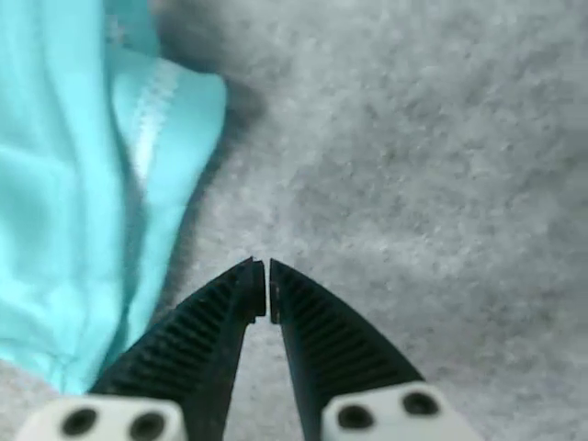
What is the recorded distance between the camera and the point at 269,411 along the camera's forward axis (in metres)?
0.18

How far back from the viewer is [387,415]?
0.240 ft

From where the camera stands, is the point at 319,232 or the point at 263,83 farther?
the point at 319,232

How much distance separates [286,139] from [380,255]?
0.05 m

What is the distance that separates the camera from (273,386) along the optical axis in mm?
175

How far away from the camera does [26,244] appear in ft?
0.47

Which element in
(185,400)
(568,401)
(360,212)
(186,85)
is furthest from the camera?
(568,401)

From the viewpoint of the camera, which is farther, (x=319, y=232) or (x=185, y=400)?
(x=319, y=232)

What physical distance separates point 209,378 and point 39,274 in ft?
0.32

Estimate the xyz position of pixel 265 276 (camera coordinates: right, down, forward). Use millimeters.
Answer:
(-8, 19, 133)

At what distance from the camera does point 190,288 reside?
150mm

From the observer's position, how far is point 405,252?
0.13m

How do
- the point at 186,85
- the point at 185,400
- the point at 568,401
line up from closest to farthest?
the point at 185,400 < the point at 186,85 < the point at 568,401

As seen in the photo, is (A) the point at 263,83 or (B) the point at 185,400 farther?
(A) the point at 263,83

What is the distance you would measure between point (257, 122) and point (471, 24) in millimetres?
57

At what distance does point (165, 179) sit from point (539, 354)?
140mm

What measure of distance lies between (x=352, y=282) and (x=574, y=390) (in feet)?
0.32

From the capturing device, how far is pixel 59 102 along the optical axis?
0.11 meters

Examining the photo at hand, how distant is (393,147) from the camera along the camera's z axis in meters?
0.11

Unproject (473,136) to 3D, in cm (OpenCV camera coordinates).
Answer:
(4.8, -2.1, 10.9)

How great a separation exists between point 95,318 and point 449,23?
0.15 m

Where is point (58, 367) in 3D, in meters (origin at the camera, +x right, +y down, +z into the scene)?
(-0.096, 0.063, 0.174)

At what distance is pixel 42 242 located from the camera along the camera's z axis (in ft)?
0.47
